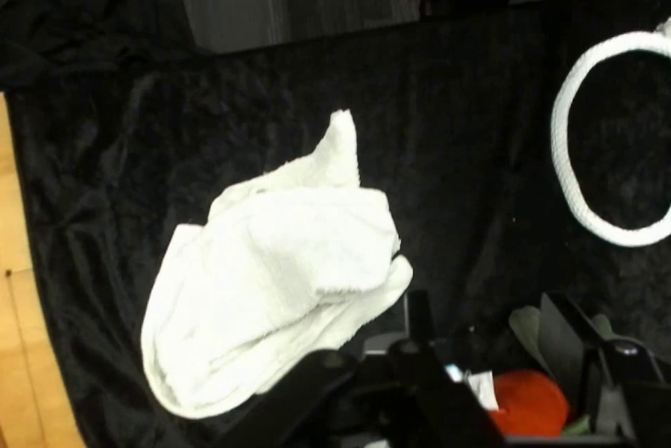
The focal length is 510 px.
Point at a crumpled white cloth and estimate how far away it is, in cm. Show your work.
Pixel: (275, 272)
Edge pixels: (142, 366), (386, 195)
Size in the image = √((386 − 142)² + (366 − 195)²) = 298 px
Actual size ≈ 23.0 cm
Distance from the camera = focal length × actual size / size in the image = 510 × 23.0 / 298 = 39.4 cm
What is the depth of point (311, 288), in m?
0.352
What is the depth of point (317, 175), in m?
0.409
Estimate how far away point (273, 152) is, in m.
0.426
